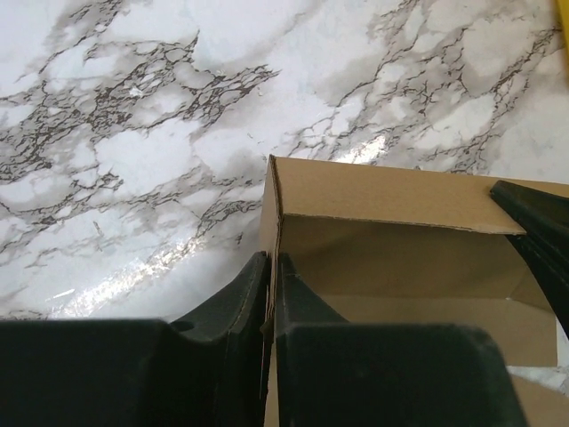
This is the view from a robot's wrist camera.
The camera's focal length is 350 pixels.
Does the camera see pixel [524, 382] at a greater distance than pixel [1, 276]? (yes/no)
yes
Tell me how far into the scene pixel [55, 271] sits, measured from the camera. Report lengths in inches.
around 7.9 in
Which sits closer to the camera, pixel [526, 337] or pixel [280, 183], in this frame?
pixel [280, 183]
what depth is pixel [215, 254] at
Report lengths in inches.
around 8.5 in
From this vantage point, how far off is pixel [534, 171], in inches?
around 10.2 in
